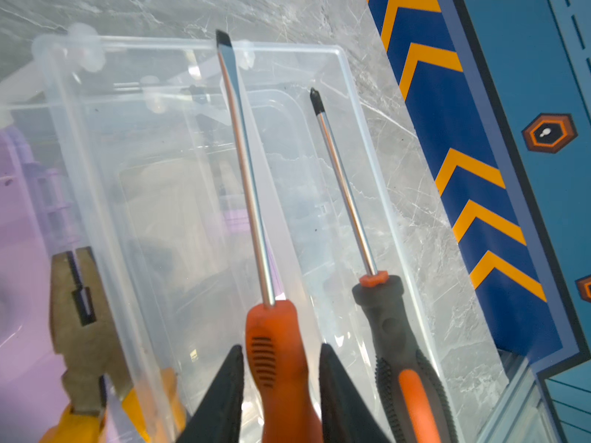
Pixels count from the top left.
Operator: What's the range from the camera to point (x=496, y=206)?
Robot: 39.0 cm
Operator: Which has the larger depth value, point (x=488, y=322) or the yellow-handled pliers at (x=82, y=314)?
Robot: point (x=488, y=322)
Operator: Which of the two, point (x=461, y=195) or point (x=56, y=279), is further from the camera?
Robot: point (x=461, y=195)
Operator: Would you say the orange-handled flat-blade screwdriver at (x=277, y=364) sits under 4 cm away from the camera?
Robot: no
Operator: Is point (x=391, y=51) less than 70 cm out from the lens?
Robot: yes
